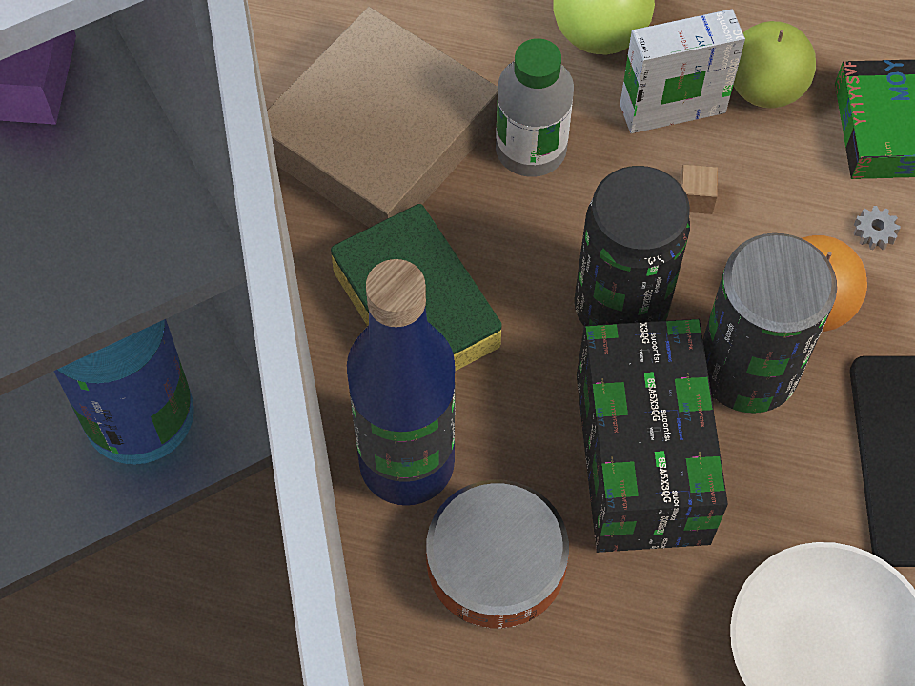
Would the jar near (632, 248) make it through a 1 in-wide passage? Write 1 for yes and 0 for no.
0
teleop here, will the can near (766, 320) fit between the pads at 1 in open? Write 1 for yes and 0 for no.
0
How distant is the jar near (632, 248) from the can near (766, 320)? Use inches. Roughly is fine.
3
